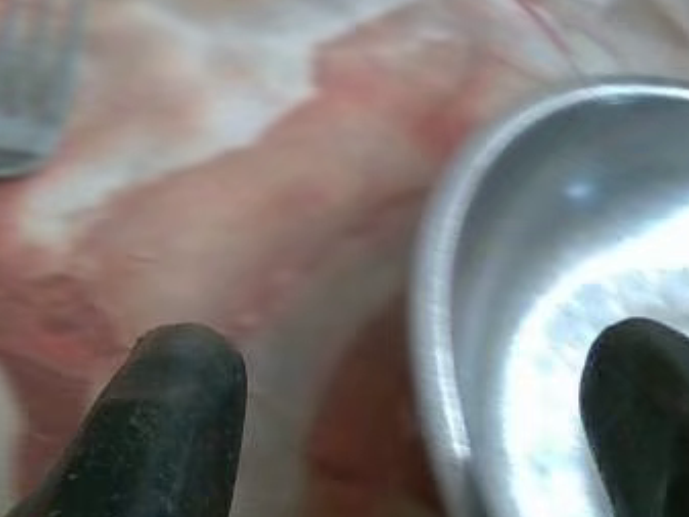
From the viewpoint of this photo, the spot at pixel [616, 127] is 19 cm away.
Relative to the camera, the spot at pixel [182, 352] sits at a depth of 10 cm.
From the lens, the spot at pixel [31, 321] is about 14 cm away.
By my estimate, the spot at pixel [176, 411] is 8 cm from the camera.
